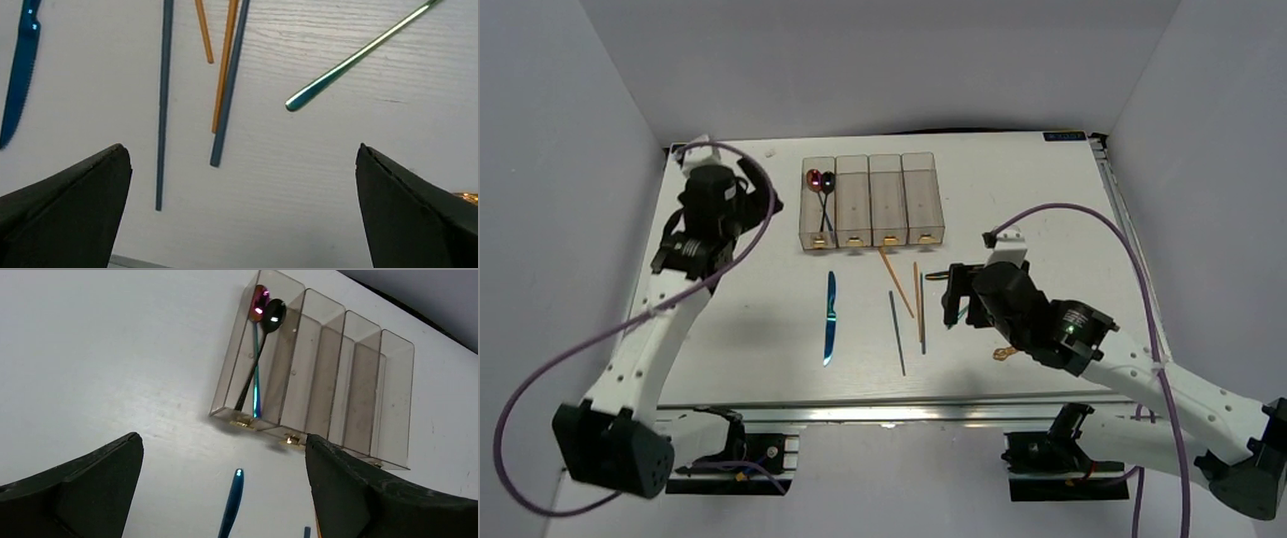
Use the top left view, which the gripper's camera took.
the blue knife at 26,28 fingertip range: 31 centimetres
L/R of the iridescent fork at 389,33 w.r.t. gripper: Right
